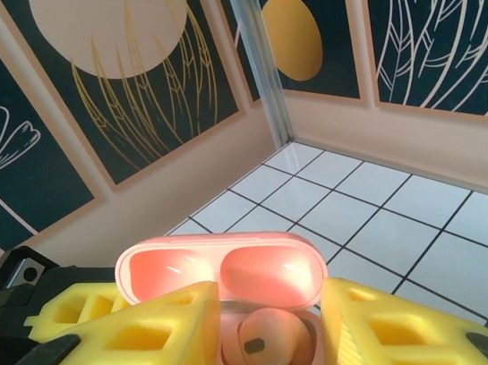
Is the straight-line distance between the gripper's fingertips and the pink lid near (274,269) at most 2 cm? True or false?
true
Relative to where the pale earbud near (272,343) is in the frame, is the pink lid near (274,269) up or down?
up
